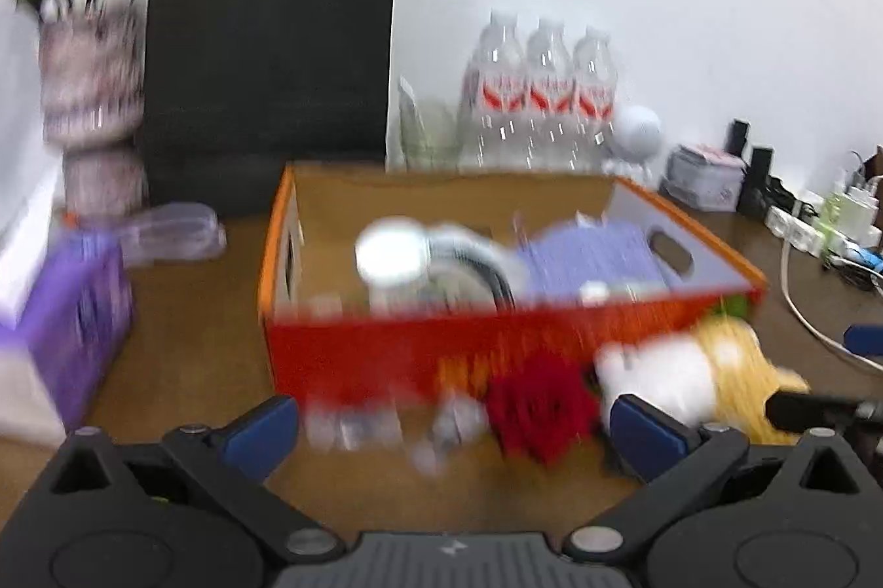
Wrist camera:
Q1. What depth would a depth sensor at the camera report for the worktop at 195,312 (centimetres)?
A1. Approximately 33.0 centimeters

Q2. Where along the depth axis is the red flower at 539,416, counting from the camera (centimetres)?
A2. Approximately 24.1 centimeters

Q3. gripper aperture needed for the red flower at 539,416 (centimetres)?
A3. Approximately 5.4 centimeters

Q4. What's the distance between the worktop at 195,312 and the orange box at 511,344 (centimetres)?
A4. Approximately 23.5 centimeters

